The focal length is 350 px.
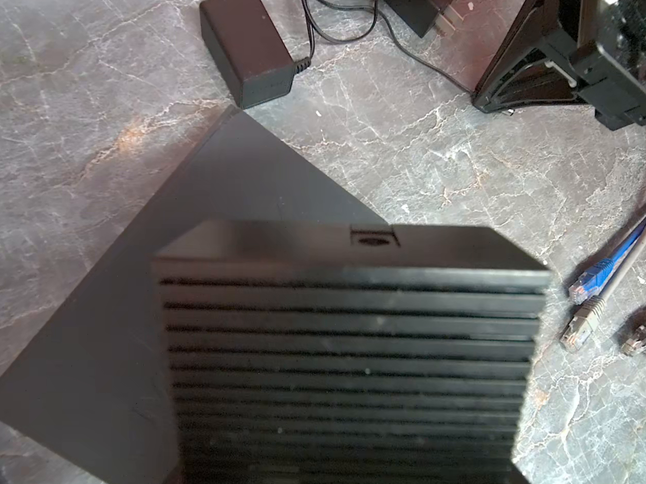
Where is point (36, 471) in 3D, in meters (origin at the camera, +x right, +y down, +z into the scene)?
(-0.123, 0.093, 0.152)

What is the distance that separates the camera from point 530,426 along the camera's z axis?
21.2 cm

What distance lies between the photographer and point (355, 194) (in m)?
0.221

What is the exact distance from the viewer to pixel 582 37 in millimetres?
160

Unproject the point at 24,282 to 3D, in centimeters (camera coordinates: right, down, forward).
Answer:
(-13.9, 1.8, 16.8)

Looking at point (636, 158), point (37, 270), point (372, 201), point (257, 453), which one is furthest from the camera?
point (636, 158)

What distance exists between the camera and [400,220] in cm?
22.4

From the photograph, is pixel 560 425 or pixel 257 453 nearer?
pixel 257 453

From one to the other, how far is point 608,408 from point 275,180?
26.8 cm

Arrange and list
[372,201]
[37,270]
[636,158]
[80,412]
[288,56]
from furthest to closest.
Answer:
[636,158] > [372,201] > [288,56] > [37,270] > [80,412]

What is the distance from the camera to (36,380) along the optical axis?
5.46 inches

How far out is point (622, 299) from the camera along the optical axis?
0.838ft

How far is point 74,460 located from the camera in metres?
0.136

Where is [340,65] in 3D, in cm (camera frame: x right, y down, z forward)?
(1.2, -11.2, 24.0)

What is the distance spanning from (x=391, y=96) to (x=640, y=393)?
0.887ft

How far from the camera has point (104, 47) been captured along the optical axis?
204 millimetres

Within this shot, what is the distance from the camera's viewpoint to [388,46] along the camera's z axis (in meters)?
0.255

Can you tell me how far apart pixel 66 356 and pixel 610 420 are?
323 mm

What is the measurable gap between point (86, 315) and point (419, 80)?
0.244m

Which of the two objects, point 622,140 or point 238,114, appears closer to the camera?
point 238,114

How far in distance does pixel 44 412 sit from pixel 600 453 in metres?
0.313

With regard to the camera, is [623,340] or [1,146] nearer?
[1,146]

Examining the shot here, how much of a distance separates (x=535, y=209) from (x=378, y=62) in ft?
0.504
